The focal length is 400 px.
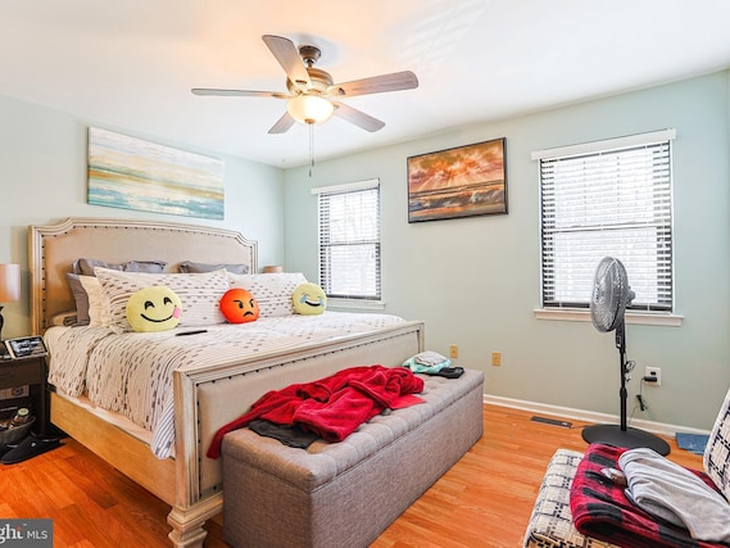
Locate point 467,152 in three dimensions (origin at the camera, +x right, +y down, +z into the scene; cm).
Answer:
(91, -108, 356)

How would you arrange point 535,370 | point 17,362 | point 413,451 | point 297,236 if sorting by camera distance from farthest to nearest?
point 297,236, point 535,370, point 17,362, point 413,451

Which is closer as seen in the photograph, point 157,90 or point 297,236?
point 157,90

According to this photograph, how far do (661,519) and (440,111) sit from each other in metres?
2.93

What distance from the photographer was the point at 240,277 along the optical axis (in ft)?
11.0

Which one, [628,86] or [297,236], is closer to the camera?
[628,86]

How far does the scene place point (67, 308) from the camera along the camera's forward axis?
3.13 metres

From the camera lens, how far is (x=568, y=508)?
1213 mm

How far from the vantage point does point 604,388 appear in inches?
117

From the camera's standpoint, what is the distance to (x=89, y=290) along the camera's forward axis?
2837 mm

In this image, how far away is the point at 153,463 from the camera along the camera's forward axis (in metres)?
1.82

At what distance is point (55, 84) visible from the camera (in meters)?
2.77

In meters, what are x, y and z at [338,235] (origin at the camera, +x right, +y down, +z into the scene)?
(-0.30, -0.43, 4.54)

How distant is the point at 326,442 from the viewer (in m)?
1.61

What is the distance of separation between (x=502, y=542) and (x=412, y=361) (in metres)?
1.27

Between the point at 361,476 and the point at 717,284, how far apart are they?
8.65ft

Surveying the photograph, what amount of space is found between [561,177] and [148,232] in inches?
138

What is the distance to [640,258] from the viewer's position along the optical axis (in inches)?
113

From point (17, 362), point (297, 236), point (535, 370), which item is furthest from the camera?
point (297, 236)

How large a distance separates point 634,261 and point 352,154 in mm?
2823

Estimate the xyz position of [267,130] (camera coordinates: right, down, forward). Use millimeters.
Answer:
(-872, -1290, 3655)

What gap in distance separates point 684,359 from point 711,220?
95 cm
